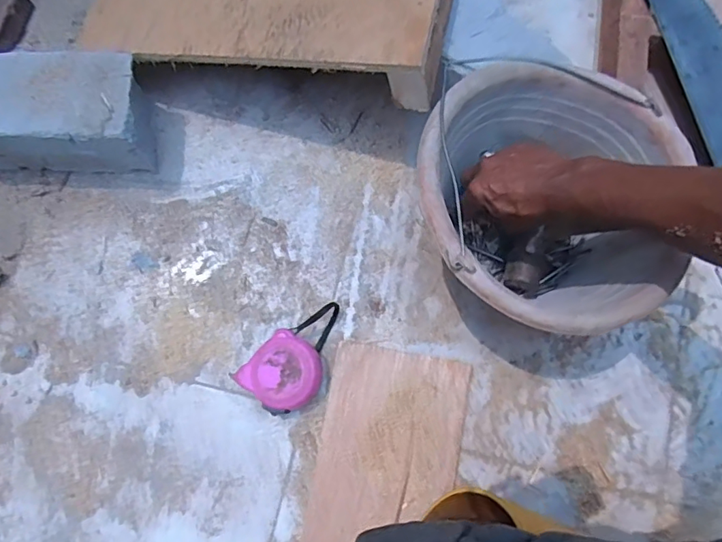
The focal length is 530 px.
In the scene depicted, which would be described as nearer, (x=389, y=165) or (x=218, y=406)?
(x=218, y=406)

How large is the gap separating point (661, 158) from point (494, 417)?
31.6 cm

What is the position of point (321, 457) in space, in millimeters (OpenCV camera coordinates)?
(-42, 200, 573)

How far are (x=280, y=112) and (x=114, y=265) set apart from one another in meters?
0.273

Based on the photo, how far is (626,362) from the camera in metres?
0.608

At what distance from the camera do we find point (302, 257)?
62.9 cm

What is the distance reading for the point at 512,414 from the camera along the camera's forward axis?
1.946ft

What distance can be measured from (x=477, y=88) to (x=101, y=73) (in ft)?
1.285

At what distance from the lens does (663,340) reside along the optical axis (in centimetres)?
61.6

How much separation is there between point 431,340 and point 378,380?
7.9cm

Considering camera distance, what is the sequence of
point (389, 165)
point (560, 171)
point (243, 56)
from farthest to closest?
point (389, 165) > point (243, 56) > point (560, 171)

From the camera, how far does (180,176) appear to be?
2.125 ft

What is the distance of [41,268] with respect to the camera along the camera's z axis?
2.034 feet

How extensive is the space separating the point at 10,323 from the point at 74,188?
0.559ft

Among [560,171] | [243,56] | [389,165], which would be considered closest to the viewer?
[560,171]

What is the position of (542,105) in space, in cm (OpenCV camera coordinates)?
(18.3, -16.7, 53.8)

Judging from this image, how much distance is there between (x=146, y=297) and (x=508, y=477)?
17.82 inches

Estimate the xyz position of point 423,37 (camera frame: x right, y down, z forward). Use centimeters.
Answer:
(5.9, -22.0, 50.2)

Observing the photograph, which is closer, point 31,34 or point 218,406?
point 218,406

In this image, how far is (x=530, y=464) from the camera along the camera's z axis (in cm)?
58.2

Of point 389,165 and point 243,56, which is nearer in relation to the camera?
point 243,56

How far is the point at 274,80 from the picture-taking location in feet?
2.211

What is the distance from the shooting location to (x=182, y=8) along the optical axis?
592 millimetres
